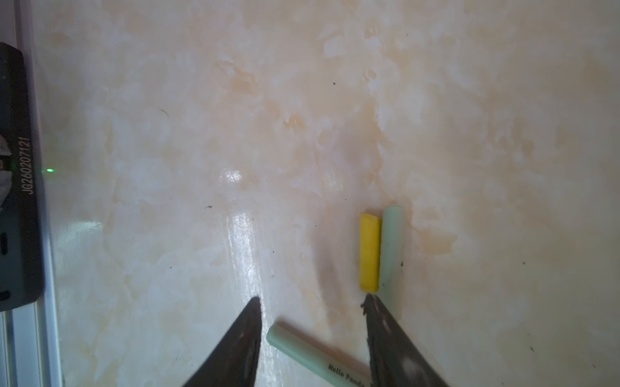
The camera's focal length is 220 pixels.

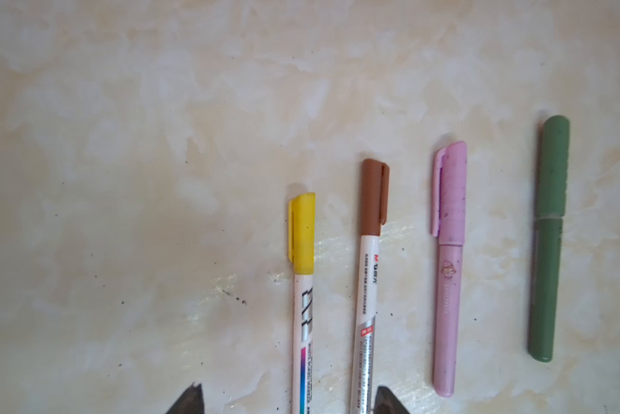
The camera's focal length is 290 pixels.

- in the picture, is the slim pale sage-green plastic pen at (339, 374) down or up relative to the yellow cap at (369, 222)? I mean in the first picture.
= down
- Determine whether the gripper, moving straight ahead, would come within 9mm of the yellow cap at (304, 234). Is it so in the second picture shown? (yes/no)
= No
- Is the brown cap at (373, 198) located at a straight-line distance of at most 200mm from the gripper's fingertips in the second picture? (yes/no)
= Yes
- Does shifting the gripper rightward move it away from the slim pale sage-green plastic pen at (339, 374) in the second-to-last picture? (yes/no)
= No
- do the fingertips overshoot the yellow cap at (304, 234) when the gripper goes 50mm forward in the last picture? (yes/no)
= No
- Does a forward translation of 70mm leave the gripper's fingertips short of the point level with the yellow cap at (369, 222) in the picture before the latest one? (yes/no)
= No
